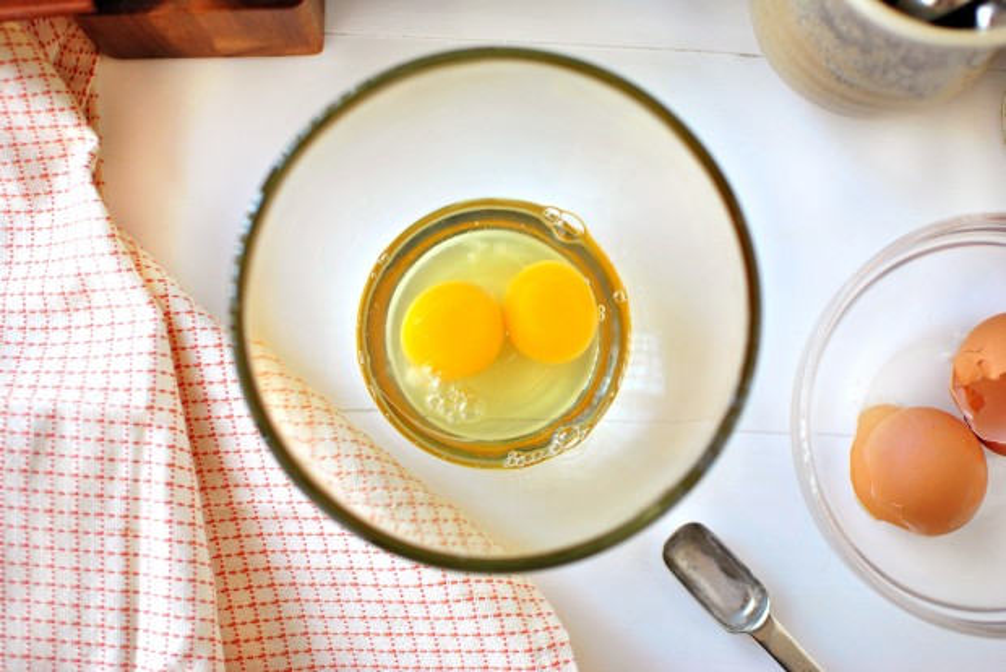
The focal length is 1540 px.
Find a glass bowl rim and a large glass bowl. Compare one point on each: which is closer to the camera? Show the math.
Glass bowl rim: pixel (346, 513), depth ~ 52.0 cm
Large glass bowl: pixel (500, 159), depth ~ 57.3 cm
Comparison: 52.0 < 57.3
Answer: glass bowl rim
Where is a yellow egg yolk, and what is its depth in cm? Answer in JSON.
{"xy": [550, 312], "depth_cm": 57.8}
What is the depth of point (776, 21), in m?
0.565
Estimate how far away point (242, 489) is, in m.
0.580
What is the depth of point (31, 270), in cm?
57.7
